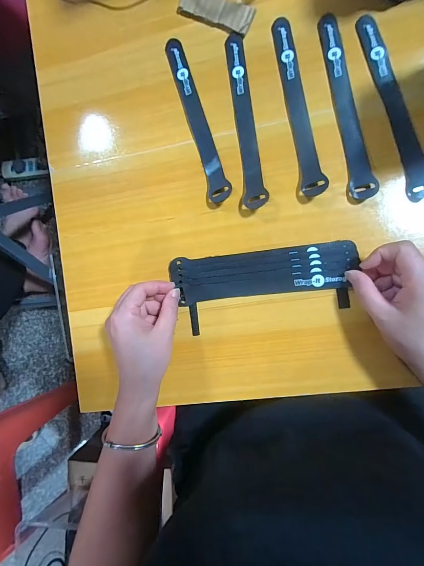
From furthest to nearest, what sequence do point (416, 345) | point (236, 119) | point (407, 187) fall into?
point (236, 119)
point (407, 187)
point (416, 345)

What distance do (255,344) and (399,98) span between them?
30.4 centimetres

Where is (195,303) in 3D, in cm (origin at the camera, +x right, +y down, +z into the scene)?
(-1.9, 2.3, 33.4)

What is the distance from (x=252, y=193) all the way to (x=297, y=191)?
49 millimetres

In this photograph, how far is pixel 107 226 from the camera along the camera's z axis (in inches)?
14.12

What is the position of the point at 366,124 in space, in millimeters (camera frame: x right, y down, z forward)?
(167, -171, 315)

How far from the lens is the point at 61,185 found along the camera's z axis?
370 mm

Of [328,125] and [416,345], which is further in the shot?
[328,125]

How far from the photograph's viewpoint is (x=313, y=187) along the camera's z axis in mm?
310

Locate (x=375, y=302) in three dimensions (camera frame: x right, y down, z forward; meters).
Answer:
(0.152, 0.018, 0.271)

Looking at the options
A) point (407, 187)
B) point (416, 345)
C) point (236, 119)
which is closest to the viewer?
point (416, 345)

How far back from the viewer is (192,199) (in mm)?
342

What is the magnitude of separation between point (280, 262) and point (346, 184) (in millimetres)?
109

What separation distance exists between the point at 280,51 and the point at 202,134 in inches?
5.01

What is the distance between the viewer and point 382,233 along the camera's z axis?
0.997ft

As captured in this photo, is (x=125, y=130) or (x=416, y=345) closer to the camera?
(x=416, y=345)

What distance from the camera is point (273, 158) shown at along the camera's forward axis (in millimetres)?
327

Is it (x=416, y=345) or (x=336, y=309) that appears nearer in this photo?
(x=416, y=345)

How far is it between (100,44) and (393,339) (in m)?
0.48

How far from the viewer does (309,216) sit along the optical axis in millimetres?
318

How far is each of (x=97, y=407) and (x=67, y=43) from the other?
472 mm

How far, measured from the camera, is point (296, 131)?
0.33 metres

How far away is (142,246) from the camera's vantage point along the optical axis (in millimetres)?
349
